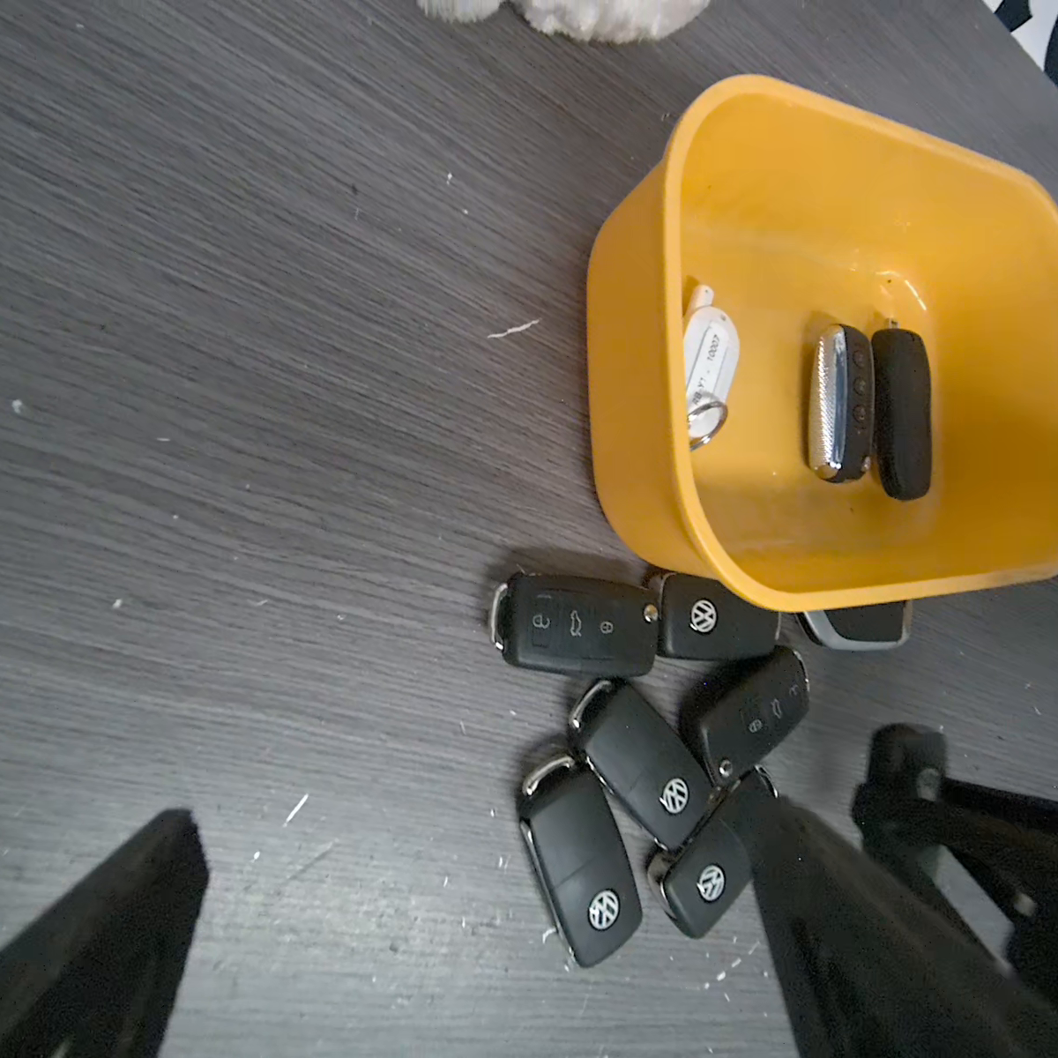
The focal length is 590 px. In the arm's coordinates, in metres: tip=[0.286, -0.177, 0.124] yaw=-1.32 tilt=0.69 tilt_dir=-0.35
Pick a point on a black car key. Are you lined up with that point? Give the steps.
Black car key: at (577, 850)
Spot straight below the gripper: (330, 702)
Gap right in the image ~ 0.085 m
Gap up in the image ~ -0.054 m
Image right, in the arm's axes = (cos(yaw), sin(yaw)) = (cos(-1.32), sin(-1.32)) = (0.248, -0.969)
Image up, in the arm's axes = (-sin(yaw), cos(yaw)) = (0.969, 0.248)
Move = gap right * image right + gap up * image up = 0.085 * (0.248, -0.969) + (-0.054) * (0.969, 0.248) = (-0.031, -0.096) m
New position = tip + move = (0.286, -0.177) + (-0.031, -0.096) = (0.255, -0.273) m
Distance to move = sqrt((-0.031)**2 + (-0.096)**2) = 0.101 m
Lined up (within 0.02 m)? 0.101 >= 0.02, so no
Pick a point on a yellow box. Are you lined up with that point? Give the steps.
Yellow box: at (800, 204)
Spot straight below the gripper: (330, 702)
Gap right in the image ~ 0.200 m
Gap up in the image ~ 0.192 m
Image right, in the arm's axes = (cos(yaw), sin(yaw)) = (cos(-1.32), sin(-1.32)) = (0.248, -0.969)
Image up, in the arm's axes = (-sin(yaw), cos(yaw)) = (0.969, 0.248)
Move = gap right * image right + gap up * image up = 0.200 * (0.248, -0.969) + 0.192 * (0.969, 0.248) = (0.236, -0.146) m
New position = tip + move = (0.286, -0.177) + (0.236, -0.146) = (0.522, -0.323) m
Distance to move = sqrt(0.236**2 + (-0.146)**2) = 0.278 m
Lined up (within 0.02 m)? 0.278 >= 0.02, so no
